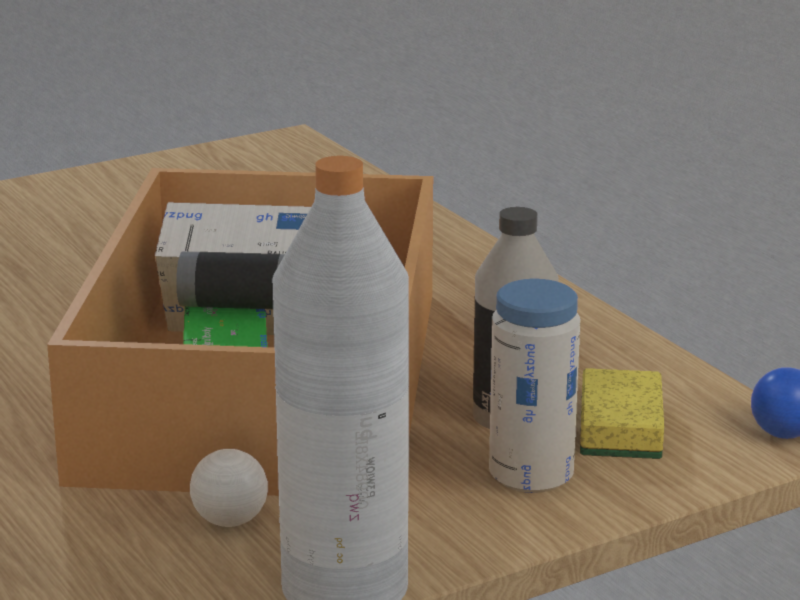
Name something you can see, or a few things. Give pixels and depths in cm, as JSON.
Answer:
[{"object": "ball", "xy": [778, 402], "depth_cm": 147.3}, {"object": "jar", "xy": [534, 385], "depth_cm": 138.1}]

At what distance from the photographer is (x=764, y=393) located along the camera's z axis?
4.861 feet

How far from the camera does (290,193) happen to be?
1719mm

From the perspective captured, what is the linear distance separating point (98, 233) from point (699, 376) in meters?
0.65

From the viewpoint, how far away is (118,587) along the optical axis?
1305 millimetres

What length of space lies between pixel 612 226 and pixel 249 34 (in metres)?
1.72

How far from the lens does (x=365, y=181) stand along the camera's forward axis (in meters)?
1.71

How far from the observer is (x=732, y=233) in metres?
4.00

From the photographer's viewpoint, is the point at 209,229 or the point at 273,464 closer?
the point at 273,464

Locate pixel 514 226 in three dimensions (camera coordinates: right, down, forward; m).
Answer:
(0.089, -0.057, 1.459)

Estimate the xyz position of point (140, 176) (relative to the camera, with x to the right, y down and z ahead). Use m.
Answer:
(-0.284, -0.135, 2.053)

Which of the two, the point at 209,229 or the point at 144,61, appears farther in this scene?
the point at 144,61

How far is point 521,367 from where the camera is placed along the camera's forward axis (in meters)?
1.38

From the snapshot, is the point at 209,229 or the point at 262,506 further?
the point at 209,229

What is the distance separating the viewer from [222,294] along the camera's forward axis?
4.960ft

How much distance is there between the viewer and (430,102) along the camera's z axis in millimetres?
4812

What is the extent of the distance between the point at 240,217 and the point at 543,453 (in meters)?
0.39

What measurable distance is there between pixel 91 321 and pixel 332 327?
1.186 ft
